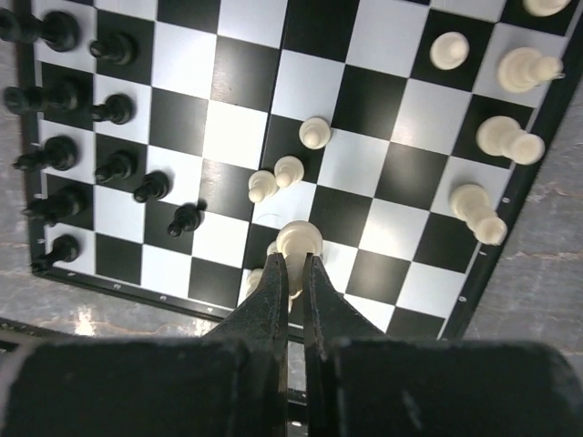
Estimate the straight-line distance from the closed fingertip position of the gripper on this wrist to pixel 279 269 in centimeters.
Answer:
2.6

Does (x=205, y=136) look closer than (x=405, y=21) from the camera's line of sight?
No

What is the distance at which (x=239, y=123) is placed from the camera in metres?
0.208

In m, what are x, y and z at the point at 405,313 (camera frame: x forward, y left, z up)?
(0.236, -0.070, -0.058)

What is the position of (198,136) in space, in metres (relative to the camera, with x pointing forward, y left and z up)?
(0.214, 0.050, 0.045)

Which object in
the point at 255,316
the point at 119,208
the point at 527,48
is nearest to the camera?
the point at 255,316

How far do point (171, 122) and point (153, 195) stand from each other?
0.135ft

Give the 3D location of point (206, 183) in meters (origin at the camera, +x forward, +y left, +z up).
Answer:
(0.223, 0.048, 0.020)

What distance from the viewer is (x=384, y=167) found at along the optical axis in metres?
0.206

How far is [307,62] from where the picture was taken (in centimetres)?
19.2

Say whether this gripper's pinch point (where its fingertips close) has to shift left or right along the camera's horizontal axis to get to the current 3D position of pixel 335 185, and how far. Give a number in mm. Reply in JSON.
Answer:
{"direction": "right", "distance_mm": 22}

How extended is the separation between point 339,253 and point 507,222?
0.304 ft

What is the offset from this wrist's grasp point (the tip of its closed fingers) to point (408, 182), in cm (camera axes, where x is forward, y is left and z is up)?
(5.7, -6.0, 3.7)

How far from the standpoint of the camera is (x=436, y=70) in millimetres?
185

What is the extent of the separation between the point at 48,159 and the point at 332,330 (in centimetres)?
20.3

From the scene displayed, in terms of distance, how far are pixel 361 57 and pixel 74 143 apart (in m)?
0.165

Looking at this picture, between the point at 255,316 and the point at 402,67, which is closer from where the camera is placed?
the point at 255,316

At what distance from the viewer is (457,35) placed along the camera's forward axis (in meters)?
0.174

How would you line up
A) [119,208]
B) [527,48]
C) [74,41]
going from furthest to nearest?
[119,208], [74,41], [527,48]

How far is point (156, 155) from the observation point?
22.1 cm

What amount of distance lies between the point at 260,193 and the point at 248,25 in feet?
0.268

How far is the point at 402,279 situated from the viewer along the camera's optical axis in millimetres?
228

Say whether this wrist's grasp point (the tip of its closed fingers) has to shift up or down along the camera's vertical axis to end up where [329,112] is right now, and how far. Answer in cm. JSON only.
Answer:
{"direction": "up", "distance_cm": 7.2}

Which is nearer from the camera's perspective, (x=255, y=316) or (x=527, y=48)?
(x=255, y=316)

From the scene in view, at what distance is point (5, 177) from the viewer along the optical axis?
261 mm

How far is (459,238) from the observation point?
214mm

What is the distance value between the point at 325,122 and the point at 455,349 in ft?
0.582
